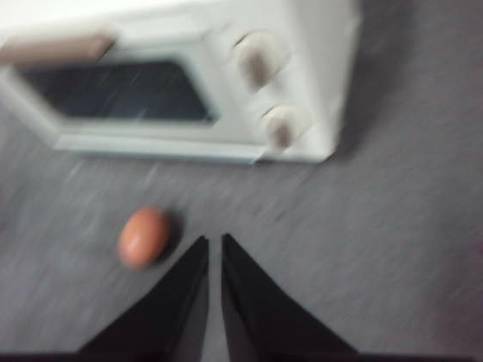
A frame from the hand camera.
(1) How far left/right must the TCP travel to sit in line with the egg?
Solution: The arm's lateral step to align the jaws with the egg is 0.065 metres to the left.
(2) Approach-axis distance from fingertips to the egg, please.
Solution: Counting only the direction the gripper points, the egg is ahead of the jaw tips by 0.204 metres.
